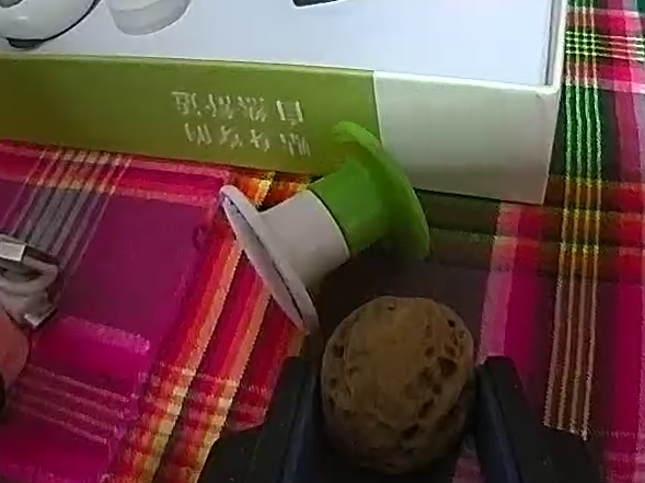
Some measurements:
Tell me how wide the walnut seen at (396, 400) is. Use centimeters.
2.6 cm
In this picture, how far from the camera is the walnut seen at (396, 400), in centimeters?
10.5 cm
